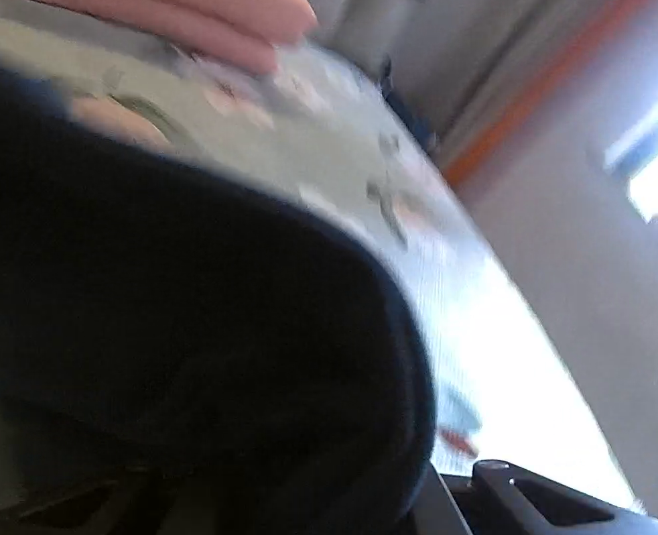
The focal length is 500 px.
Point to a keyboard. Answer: I'd need a view that shows the keyboard, and this one doesn't.
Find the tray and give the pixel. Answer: No tray in view, so I can't say.
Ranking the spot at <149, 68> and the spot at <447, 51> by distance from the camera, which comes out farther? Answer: In terms of distance to the camera, between the spot at <149, 68> and the spot at <447, 51> the larger belongs to the spot at <447, 51>.
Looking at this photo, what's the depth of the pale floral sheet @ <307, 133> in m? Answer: From where the picture was taken, the pale floral sheet @ <307, 133> is about 0.883 m away.
